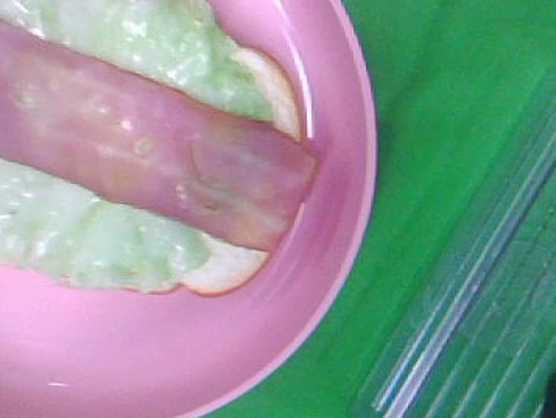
**Say how far pixel column 287, row 50 is from pixel column 131, row 152.
A) 0.13 m
B) 0.49 m
C) 0.07 m
D) 0.26 m**
C) 0.07 m

**Of the two, pixel column 407, row 339 and pixel column 86, row 72, which one is farther back?
A) pixel column 86, row 72
B) pixel column 407, row 339**
B) pixel column 407, row 339

**Which one is less deep in the scene, pixel column 438, row 159 or pixel column 10, row 111?
A) pixel column 438, row 159
B) pixel column 10, row 111**
B) pixel column 10, row 111

**Pixel column 131, row 152 and pixel column 425, row 259: which one is nearer to the camera?
A) pixel column 131, row 152
B) pixel column 425, row 259**
A) pixel column 131, row 152

**How far is pixel column 438, row 159 from pixel column 10, row 111?
A) 0.17 m
B) 0.07 m
C) 0.11 m**
A) 0.17 m

**How far from the camera would you say pixel column 287, row 50 is?
A) 0.52 m
B) 0.29 m**
B) 0.29 m

